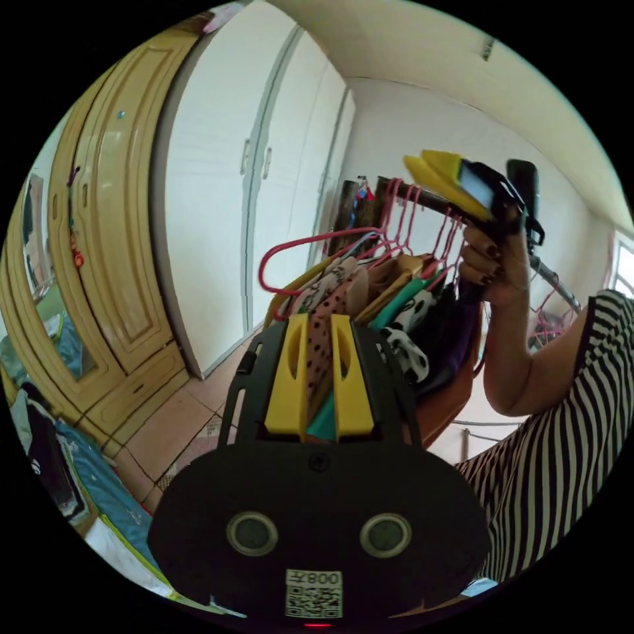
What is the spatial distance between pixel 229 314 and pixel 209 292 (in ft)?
1.05

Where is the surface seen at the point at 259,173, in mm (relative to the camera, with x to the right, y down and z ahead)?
(-419, -1036, 1004)

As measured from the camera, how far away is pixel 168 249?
2.475ft

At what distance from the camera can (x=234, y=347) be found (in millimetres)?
1662

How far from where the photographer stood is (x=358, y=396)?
0.07 m

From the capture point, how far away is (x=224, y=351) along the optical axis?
1.54 metres

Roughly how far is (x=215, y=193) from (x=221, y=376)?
1448 millimetres

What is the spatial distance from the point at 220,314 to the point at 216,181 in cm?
93.5

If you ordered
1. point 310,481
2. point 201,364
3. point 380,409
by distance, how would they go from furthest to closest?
point 201,364 → point 380,409 → point 310,481

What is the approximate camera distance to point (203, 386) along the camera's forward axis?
54.48 inches

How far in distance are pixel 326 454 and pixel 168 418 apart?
1.71m

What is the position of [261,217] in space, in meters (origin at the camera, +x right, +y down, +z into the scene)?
(-0.447, -0.803, 1.252)

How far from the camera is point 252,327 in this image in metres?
1.80

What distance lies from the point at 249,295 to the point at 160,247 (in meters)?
0.87

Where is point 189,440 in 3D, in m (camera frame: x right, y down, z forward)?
(-0.957, 0.859, 0.985)

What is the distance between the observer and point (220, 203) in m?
0.90

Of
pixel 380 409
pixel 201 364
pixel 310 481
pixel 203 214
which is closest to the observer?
pixel 310 481

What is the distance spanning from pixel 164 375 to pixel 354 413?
1620 millimetres

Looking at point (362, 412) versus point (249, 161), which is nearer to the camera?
point (362, 412)

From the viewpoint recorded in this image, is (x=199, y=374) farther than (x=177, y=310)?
Yes

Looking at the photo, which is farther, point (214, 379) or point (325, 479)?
point (214, 379)

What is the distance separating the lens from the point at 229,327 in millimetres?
1484

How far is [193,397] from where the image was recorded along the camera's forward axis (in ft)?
4.16
